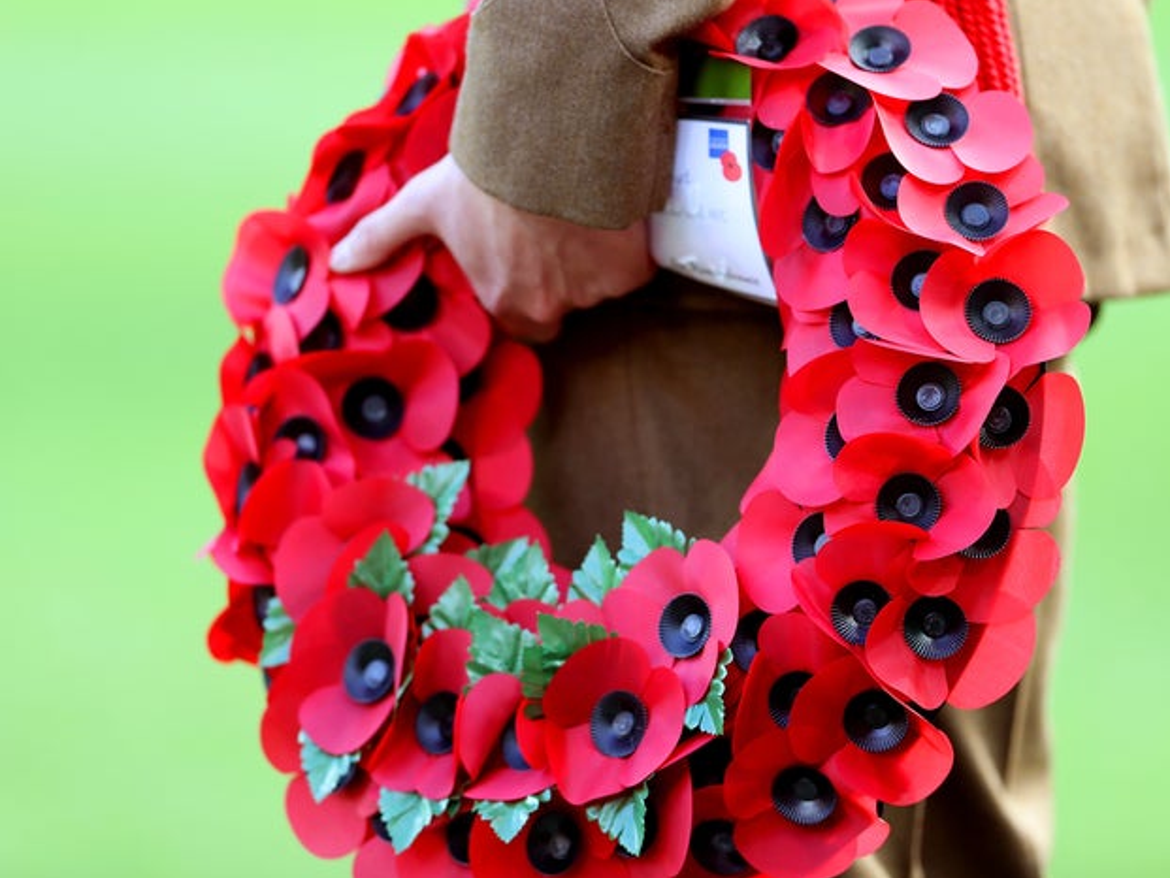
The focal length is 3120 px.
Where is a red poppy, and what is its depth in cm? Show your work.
Position in the image: (1008, 302)
Edge pixels: (920, 311), (1082, 292)
Span in the image = √((1082 − 920)² + (311 − 292)²) = 163 px
Physical span ≈ 5.3 cm
Depth = focal length × physical span / span in the image = 3120 × 5.3 / 163 = 101.4 cm
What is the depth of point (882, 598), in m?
1.02
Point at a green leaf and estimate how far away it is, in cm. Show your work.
Position in the image: (711, 701)
Edge pixels: (701, 730), (730, 650)
Span in the image = √((730 − 701)² + (730 − 650)²) = 85 px
Physical span ≈ 2.7 cm
Depth = focal length × physical span / span in the image = 3120 × 2.7 / 85 = 99.1 cm
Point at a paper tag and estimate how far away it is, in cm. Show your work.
Position in the image: (713, 211)
Edge pixels: (701, 119), (724, 289)
Span in the image = √((724 − 701)² + (289 − 119)²) = 172 px
Physical span ≈ 5.8 cm
Depth = focal length × physical span / span in the image = 3120 × 5.8 / 172 = 105.2 cm
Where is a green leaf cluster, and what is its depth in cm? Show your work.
Position in the image: (441, 496)
Edge pixels: (428, 552), (447, 462)
Span in the image = √((447 − 428)² + (552 − 462)²) = 92 px
Physical span ≈ 3.4 cm
Depth = focal length × physical span / span in the image = 3120 × 3.4 / 92 = 115.3 cm
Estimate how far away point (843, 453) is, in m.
1.01
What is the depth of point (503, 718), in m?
1.07
